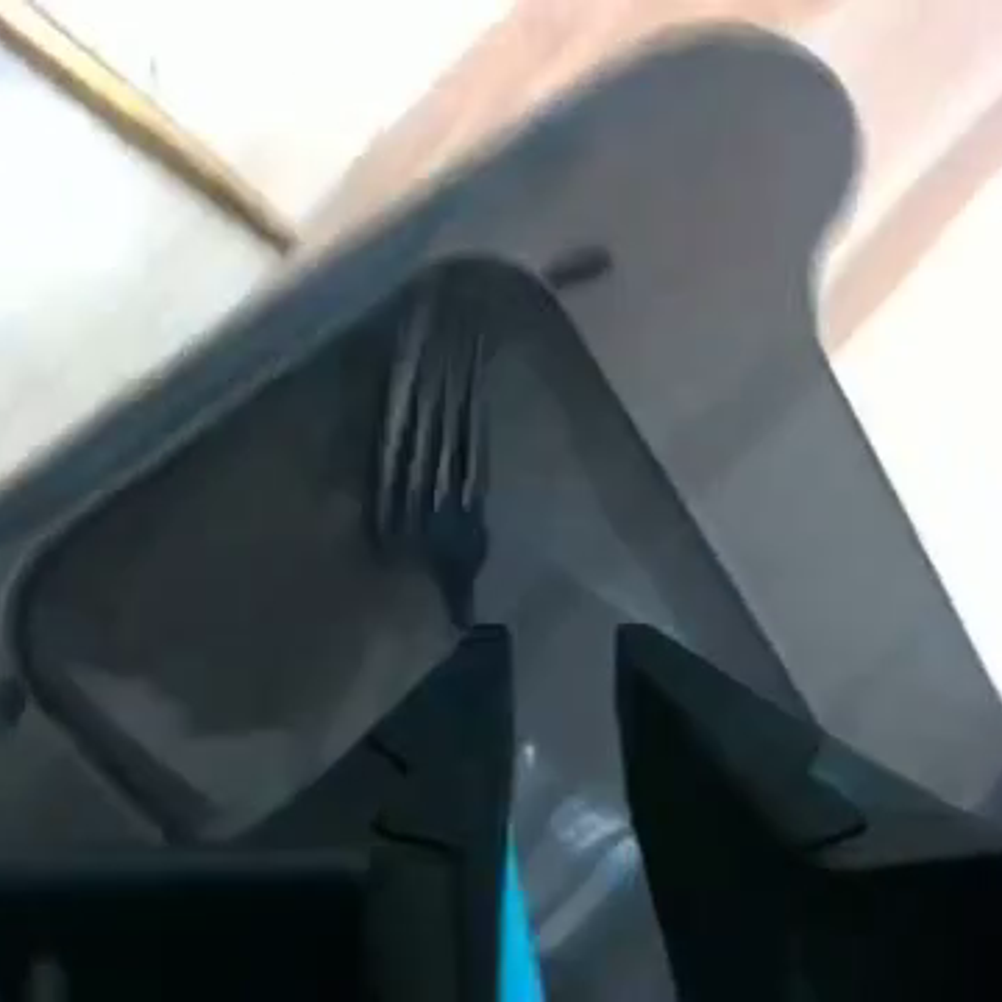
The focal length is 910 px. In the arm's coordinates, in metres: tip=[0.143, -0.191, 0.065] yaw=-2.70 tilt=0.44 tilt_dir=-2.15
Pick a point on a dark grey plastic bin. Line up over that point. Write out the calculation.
Dark grey plastic bin: at (700, 332)
Where the gripper would land: (394, 564)
Gap right in the image ≈ 0.069 m
Gap up in the image ≈ 0.046 m
Image right, in the arm's axes = (cos(yaw), sin(yaw)) = (cos(-2.70), sin(-2.70)) = (-0.904, -0.427)
Image up, in the arm's axes = (-sin(yaw), cos(yaw)) = (0.427, -0.904)
Move = gap right · image right + gap up · image up = 0.069 · (-0.904, -0.427) + 0.046 · (0.427, -0.904) = (-0.043, -0.071) m
Goal = tip + move = (0.143, -0.191) + (-0.043, -0.071) = (0.100, -0.262) m
Length of the move = √((-0.043)² + (-0.071)²) = 0.083 m
Already lined up (within 0.02 m)? 0.083 ≥ 0.02, so no
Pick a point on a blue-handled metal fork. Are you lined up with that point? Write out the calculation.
Blue-handled metal fork: at (438, 457)
Where the gripper would land: (394, 564)
Gap right in the image ≈ 0.010 m
Gap up in the image ≈ 0.021 m
Image right, in the arm's axes = (cos(yaw), sin(yaw)) = (cos(-2.70), sin(-2.70)) = (-0.904, -0.427)
Image up, in the arm's axes = (-sin(yaw), cos(yaw)) = (0.427, -0.904)
Move = gap right · image right + gap up · image up = 0.010 · (-0.904, -0.427) + 0.021 · (0.427, -0.904) = (0.000, -0.023) m
Goal = tip + move = (0.143, -0.191) + (0.000, -0.023) = (0.143, -0.214) m
Length of the move = √(0.000² + (-0.023)²) = 0.023 m
Lined up (within 0.02 m)? 0.023 ≥ 0.02, so no
